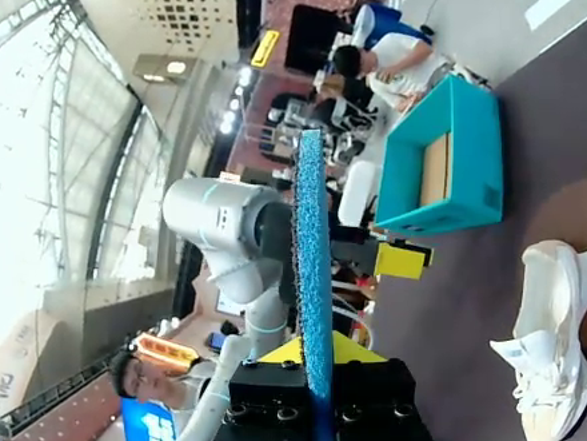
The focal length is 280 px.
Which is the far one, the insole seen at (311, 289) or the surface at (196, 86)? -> surface at (196, 86)
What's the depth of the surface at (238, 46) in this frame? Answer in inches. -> 228.1
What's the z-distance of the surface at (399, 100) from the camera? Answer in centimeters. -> 163.2
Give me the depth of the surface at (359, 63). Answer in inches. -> 56.0
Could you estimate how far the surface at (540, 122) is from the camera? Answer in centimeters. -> 34.4
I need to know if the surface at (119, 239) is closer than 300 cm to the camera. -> no
